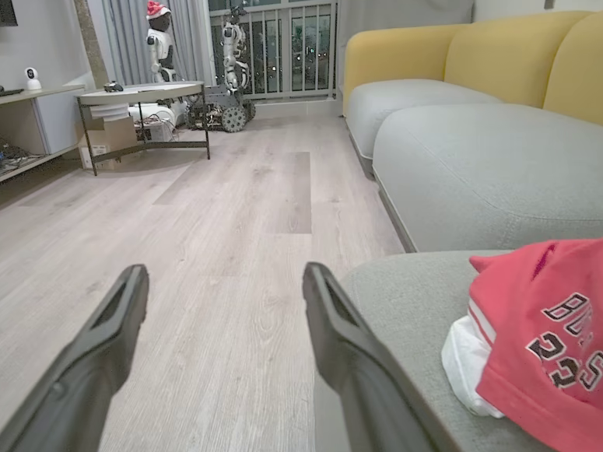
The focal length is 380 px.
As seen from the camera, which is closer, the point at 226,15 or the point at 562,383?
the point at 562,383

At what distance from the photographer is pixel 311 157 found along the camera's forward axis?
2.341m

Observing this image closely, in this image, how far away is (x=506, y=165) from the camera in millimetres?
884

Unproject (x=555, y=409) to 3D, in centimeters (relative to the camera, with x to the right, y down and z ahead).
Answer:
(15.0, 11.0, 26.7)

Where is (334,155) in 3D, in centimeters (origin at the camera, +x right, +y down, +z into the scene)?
(18.9, -40.9, 235.2)

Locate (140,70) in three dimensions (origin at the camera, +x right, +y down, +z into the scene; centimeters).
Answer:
(-145.1, -142.4, 330.2)

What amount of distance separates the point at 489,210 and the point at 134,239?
3.705 ft

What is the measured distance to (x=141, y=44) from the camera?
323.8cm

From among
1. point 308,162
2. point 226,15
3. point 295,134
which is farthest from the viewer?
point 226,15

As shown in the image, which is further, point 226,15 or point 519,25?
point 226,15

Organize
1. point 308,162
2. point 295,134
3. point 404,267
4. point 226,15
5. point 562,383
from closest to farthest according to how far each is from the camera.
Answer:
point 562,383, point 404,267, point 308,162, point 295,134, point 226,15

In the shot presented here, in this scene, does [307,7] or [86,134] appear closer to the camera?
[86,134]

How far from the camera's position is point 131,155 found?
2.530 m

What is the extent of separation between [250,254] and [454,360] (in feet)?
3.186

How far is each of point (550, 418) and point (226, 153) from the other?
2392 millimetres

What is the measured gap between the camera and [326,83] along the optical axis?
149.31 inches

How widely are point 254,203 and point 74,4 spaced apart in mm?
2107

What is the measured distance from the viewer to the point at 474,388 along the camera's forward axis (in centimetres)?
31.4

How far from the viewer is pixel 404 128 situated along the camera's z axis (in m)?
1.377

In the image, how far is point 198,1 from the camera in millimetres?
3253

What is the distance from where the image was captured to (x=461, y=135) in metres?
1.134

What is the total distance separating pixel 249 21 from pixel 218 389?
3.524 m

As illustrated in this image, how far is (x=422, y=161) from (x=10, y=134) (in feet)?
6.919
